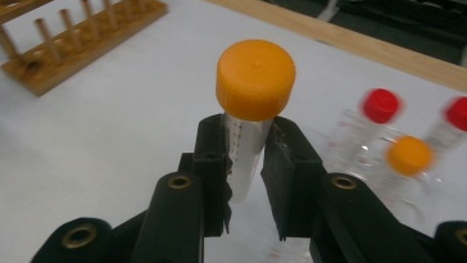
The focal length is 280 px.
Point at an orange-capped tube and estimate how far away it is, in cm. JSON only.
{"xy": [257, 68], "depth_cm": 5.8}
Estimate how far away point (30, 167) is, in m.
0.269
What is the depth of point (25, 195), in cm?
25.1
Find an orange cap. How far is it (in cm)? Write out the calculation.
Pixel: (409, 155)
Opposite edges: (396, 170), (423, 142)
Size in pixels = √((423 − 396)² + (170 − 142)²) = 39 px
True size ≈ 2.1 cm
Distance = focal length × true size / size in pixels = 280 × 2.1 / 39 = 15.1 cm
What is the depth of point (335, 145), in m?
0.300
